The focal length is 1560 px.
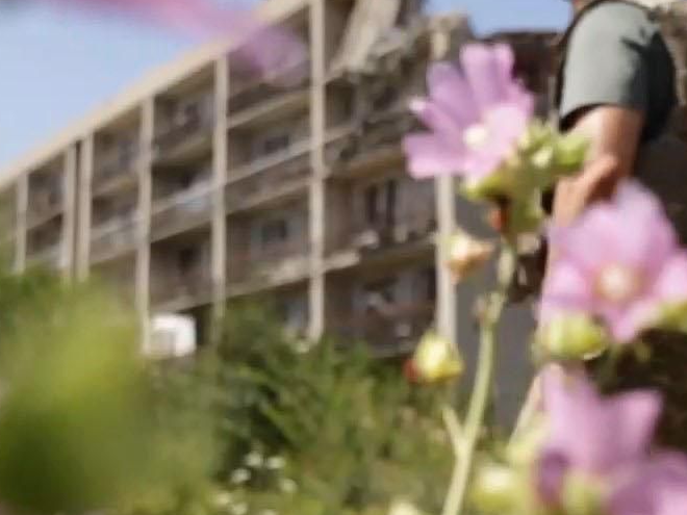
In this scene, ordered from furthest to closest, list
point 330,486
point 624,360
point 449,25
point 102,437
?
point 330,486
point 624,360
point 449,25
point 102,437

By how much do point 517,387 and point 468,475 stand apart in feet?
78.6

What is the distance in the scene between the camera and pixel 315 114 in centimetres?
2878

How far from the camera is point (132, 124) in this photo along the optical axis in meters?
0.38

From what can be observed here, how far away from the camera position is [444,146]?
0.82 meters

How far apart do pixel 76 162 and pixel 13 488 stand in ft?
0.45

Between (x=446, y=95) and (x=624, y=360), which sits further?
(x=624, y=360)

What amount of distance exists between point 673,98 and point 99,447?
2258 millimetres

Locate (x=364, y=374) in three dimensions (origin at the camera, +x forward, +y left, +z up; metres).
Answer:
(12.76, -0.17, -0.96)

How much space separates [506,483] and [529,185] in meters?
0.28

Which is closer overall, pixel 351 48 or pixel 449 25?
pixel 351 48

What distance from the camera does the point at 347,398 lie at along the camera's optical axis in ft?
32.6

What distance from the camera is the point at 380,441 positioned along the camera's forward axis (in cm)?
954

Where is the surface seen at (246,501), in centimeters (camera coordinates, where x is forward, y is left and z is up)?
(735, 46, -116)

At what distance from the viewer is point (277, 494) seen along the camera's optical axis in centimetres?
837

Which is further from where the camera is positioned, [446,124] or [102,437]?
[446,124]

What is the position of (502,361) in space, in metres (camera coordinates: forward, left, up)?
(26.08, -2.66, -1.75)

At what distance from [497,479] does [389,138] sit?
2898 centimetres

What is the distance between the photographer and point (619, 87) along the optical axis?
220cm

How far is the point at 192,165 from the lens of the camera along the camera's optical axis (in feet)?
1.85

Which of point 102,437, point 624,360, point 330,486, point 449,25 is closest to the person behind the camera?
point 102,437

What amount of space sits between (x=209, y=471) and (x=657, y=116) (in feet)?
7.13

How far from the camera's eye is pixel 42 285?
24 centimetres
